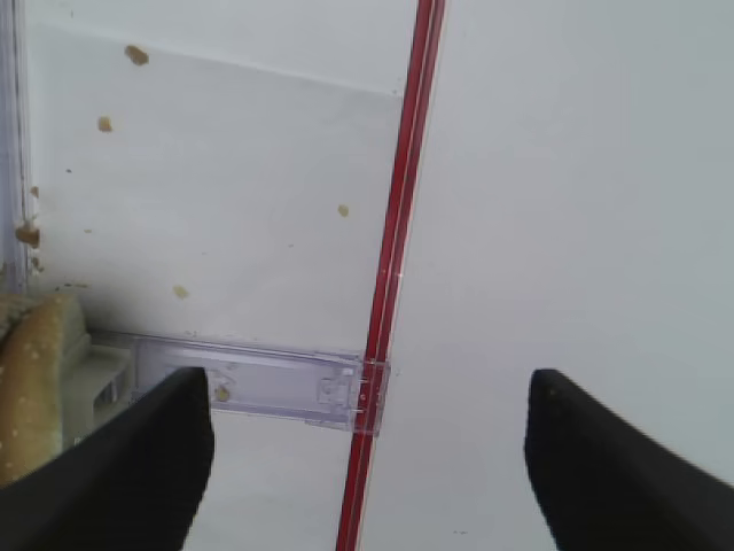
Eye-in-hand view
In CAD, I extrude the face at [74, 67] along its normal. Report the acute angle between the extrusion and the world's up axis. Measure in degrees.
0 degrees
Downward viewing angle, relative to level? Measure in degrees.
70 degrees
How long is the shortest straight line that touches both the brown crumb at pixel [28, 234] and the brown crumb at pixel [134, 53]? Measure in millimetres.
85 millimeters
